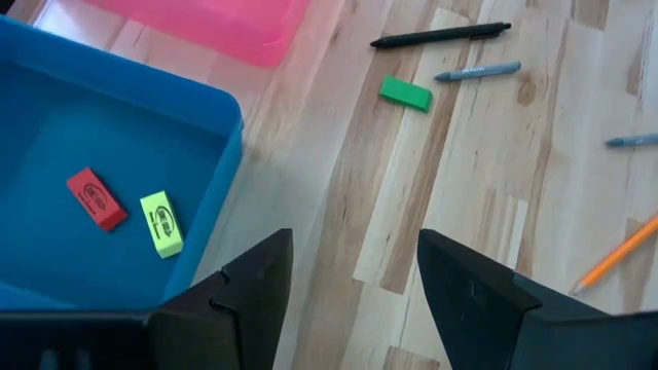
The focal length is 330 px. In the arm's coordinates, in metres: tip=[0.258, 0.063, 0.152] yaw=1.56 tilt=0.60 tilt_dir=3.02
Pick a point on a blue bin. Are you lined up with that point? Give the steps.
Blue bin: pixel (222, 122)
Going straight down, the gripper lands at: (328, 260)
Gap right in the image ≈ -0.088 m
Gap up in the image ≈ 0.108 m
Image right, in the arm's axes = (cos(yaw), sin(yaw)) = (cos(1.56), sin(1.56)) = (0.011, 1.000)
Image up, in the arm's axes = (-sin(yaw), cos(yaw)) = (-1.000, 0.011)
Move = gap right × image right + gap up × image up = -0.088 × (0.011, 1.000) + 0.108 × (-1.000, 0.011) = (-0.109, -0.087) m
New position = tip + move = (0.258, 0.063) + (-0.109, -0.087) = (0.149, -0.024) m
Distance to move = √((-0.109)² + (-0.087)²) = 0.139 m
Lined up (within 0.02 m)? 0.139 ≥ 0.02, so no
